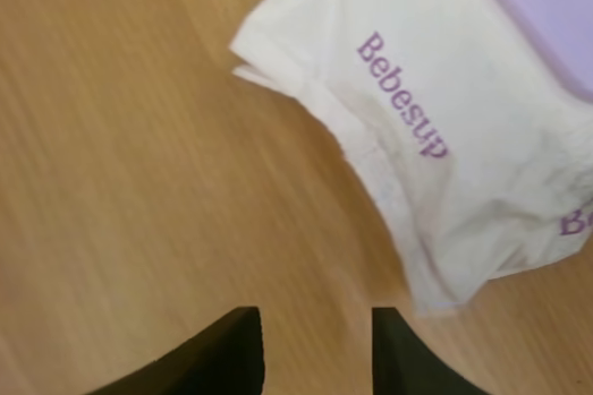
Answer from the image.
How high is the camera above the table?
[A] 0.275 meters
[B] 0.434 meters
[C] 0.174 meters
[C]
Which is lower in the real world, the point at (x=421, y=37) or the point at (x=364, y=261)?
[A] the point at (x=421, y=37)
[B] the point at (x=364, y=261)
[B]
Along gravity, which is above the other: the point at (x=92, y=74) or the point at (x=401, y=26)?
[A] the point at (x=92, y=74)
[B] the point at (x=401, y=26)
[B]
